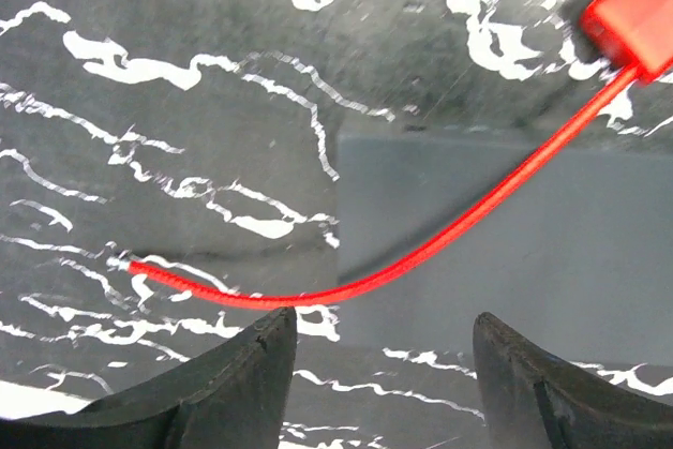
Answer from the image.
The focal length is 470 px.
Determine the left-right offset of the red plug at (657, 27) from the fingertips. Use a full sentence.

For the fingers to line up with the red plug at (657, 27), the hand should shift 3.4in to the right.

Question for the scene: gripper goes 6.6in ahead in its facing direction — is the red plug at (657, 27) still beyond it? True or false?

False

